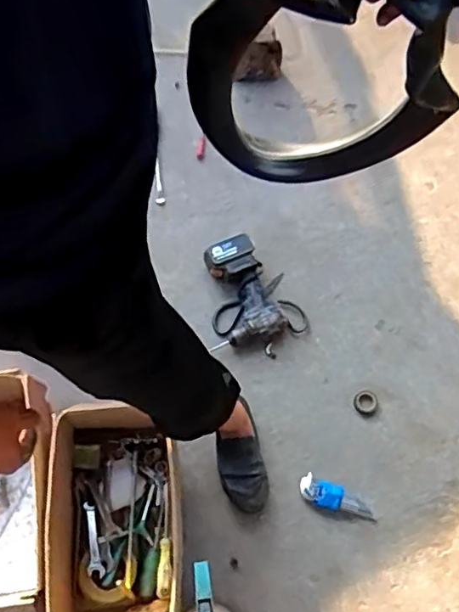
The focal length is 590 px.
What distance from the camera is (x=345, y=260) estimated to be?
1447 mm

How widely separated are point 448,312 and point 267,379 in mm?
464

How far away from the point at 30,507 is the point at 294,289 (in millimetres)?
762

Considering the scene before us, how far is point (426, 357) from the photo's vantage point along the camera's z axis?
1352 millimetres

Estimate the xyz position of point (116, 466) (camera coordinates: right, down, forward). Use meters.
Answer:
(-0.235, 0.335, 1.202)

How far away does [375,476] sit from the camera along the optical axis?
1.236 metres

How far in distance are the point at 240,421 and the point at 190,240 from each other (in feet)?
1.628

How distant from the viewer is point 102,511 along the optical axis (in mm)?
1158

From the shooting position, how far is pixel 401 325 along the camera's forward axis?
1379 millimetres

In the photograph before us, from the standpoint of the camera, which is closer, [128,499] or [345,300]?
[128,499]

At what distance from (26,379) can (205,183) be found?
26.95 inches

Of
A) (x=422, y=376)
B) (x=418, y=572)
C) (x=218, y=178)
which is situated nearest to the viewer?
(x=418, y=572)

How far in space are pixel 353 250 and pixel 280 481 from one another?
0.586m

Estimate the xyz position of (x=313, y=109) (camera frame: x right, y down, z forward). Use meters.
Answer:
(0.221, -0.514, 1.608)

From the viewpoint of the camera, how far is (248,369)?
133.5 centimetres

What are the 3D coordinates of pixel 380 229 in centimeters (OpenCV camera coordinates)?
(37.0, -18.5, 146.9)

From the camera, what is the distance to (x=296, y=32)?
64.80 inches

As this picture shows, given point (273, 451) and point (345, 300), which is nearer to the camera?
point (273, 451)

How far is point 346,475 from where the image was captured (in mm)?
1237

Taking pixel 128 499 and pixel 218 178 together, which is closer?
pixel 128 499

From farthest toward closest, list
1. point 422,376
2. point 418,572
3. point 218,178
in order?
point 218,178, point 422,376, point 418,572

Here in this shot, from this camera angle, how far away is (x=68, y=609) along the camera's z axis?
1041mm

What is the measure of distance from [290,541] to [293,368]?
0.378 m
